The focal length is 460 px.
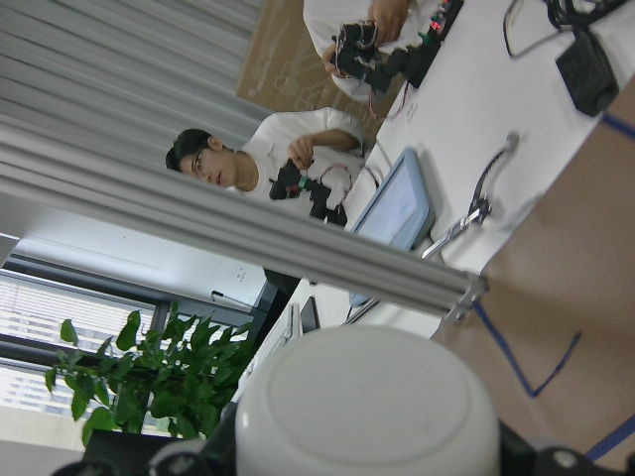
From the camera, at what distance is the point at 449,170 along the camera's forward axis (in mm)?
849

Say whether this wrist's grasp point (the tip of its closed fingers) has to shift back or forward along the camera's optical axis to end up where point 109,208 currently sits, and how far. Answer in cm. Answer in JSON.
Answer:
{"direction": "forward", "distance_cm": 27.4}

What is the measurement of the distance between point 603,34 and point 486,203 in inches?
10.53

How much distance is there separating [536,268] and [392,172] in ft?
1.689

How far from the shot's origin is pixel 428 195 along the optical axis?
0.850 m

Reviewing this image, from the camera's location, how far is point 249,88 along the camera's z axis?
2778 mm

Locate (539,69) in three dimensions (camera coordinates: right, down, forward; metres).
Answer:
(0.335, -0.257, 0.702)

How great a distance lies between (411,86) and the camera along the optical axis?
109.0 centimetres

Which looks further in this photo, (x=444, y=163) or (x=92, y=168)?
(x=444, y=163)

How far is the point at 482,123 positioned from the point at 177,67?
2784 millimetres

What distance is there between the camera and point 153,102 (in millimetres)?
3201

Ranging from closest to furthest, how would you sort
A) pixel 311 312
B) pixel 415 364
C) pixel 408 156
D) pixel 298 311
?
pixel 415 364
pixel 408 156
pixel 311 312
pixel 298 311

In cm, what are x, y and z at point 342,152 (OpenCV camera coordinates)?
(7.5, -27.7, 148.7)

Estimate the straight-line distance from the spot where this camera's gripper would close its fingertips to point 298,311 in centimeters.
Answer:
117.9

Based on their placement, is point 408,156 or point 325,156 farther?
point 325,156

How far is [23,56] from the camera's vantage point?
117.24 inches

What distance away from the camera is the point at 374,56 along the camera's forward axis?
1.122 m

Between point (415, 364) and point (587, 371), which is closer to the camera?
point (415, 364)

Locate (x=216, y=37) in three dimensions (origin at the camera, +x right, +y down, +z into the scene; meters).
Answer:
(-0.674, -1.319, 3.026)

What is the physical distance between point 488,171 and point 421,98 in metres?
0.368

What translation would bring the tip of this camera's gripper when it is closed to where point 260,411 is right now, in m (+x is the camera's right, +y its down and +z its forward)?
(-0.026, -0.016, -0.050)

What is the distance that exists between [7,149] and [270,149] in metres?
1.095

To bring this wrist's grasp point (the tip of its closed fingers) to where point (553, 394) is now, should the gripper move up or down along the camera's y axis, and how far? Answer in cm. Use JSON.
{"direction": "down", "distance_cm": 9.2}

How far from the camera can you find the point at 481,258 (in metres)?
0.703

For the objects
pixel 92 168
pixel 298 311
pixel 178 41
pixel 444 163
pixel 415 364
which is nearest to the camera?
pixel 415 364

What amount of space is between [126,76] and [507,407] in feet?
10.720

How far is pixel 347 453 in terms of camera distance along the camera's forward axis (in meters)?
0.100
